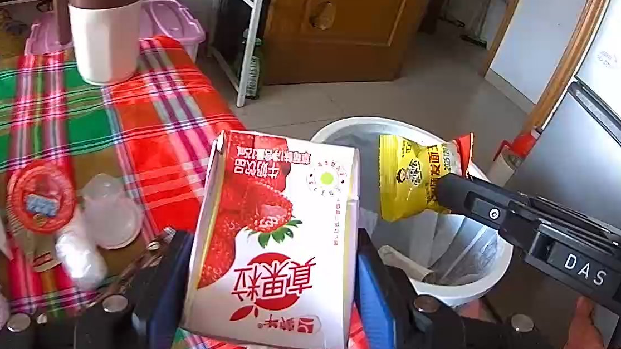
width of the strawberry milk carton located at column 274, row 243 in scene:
4.9 cm
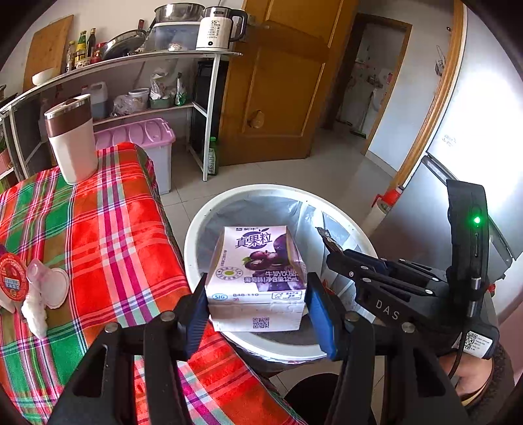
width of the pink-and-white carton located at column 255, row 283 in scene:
5.2 cm
